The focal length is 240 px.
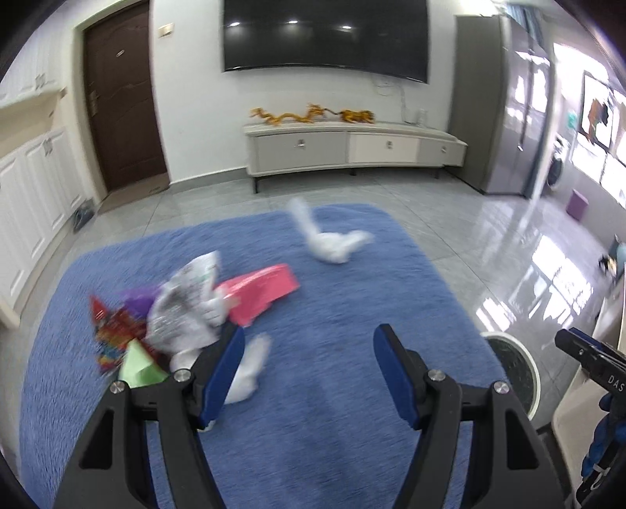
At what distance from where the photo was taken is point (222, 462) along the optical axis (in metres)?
0.123

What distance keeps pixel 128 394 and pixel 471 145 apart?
240.4cm

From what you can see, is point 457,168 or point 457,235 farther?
point 457,168

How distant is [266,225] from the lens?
1.093 feet

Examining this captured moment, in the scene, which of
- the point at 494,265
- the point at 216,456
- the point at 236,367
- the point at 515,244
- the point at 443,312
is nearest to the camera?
the point at 236,367

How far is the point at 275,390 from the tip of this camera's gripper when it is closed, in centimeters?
8.2

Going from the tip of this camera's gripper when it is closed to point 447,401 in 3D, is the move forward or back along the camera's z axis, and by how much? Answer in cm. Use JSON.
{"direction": "back", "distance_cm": 7.1}

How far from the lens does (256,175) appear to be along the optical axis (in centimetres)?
141.6

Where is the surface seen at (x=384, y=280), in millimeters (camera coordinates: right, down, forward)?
(84, 18, 258)

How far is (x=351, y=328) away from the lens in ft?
0.706

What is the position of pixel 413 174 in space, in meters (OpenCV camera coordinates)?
(0.890, -0.769, 1.822)

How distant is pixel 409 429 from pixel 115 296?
1.169 feet

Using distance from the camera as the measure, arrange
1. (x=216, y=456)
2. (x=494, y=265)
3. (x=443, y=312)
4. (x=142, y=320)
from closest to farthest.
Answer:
(x=216, y=456)
(x=142, y=320)
(x=443, y=312)
(x=494, y=265)

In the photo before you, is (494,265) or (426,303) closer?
(426,303)

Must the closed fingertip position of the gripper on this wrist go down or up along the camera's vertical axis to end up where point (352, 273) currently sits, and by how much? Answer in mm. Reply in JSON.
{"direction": "up", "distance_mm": 25}

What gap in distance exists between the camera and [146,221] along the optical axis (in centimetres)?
132.4

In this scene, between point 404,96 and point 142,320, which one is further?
point 404,96

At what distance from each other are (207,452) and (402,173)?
6.842 ft

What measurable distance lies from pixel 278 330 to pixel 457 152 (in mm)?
2207

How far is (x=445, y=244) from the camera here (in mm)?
1100

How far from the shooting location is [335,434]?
145 millimetres

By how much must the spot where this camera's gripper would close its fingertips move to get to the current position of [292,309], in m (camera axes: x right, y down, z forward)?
(-0.016, 0.009, 0.101)

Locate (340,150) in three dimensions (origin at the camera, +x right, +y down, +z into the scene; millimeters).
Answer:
(207, -748, 1444)

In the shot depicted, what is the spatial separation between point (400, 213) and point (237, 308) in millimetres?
1309

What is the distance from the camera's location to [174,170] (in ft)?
4.889

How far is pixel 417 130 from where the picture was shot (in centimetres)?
153.2

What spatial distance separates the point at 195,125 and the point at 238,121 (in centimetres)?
30.5
